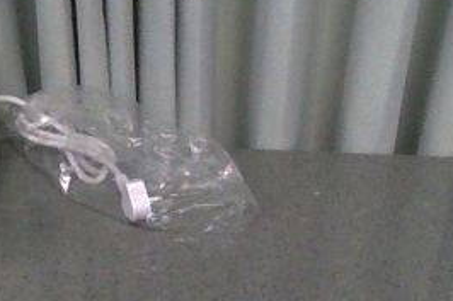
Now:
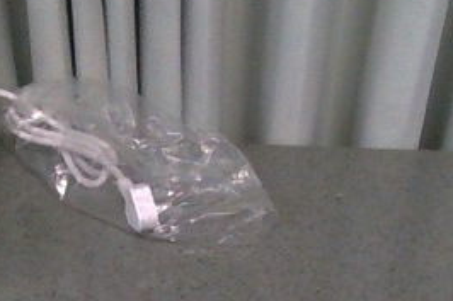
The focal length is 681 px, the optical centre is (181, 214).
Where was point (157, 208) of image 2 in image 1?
[149, 199]
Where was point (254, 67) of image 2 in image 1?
[243, 78]
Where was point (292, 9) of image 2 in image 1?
[275, 25]
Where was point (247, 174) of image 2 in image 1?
[232, 171]
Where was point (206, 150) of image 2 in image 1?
[195, 149]
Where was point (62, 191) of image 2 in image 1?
[65, 186]
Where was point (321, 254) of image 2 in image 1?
[296, 242]
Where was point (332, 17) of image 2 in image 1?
[313, 33]
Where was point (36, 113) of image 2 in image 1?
[44, 117]
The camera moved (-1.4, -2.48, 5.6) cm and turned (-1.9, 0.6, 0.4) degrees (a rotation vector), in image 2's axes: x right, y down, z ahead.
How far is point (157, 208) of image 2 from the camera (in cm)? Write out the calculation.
Match in image 1: (149, 199)
Lens distortion: small
With the camera's turn undone = (149, 199) rotated by (1.9, -0.6, -0.4) degrees = (142, 177)
Disparity in y = 177 - 208 = -31 px
Pixels from centre = 177 - 214 = -37 px
Depth = (focal length * move down - pixels from centre * move ahead) / disparity = (681 * (-2.48) - (-37) * 5.6) / (-31) = (-1688.88 - (-207.2)) / (-31) = -1481.68 / (-31) = 47.8 cm
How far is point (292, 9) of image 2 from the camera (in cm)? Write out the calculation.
Match in image 1: (275, 25)
Lens distortion: small
With the camera's turn undone = (275, 25) rotated by (1.9, -0.6, -0.4) degrees = (267, 0)
Disparity in x = 267 - 292 = -25 px
Pixels from centre = 267 - 181 = 86 px
Depth = (focal length * move right - pixels from centre * move ahead) / disparity = (681 * (-1.4) - 86 * 5.6) / (-25) = (-953.4 - 481.6) / (-25) = -1435 / (-25) = 57.4 cm
